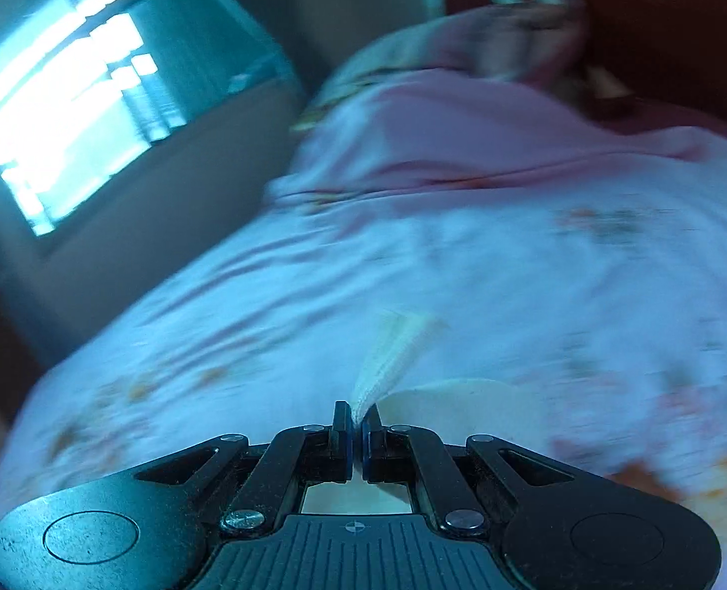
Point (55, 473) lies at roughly 17.8 inches from the camera.
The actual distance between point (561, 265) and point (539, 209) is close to 4.9 inches.
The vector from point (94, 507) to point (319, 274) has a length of 19.6 inches.
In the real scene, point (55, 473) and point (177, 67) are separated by 74.5 inches, point to point.
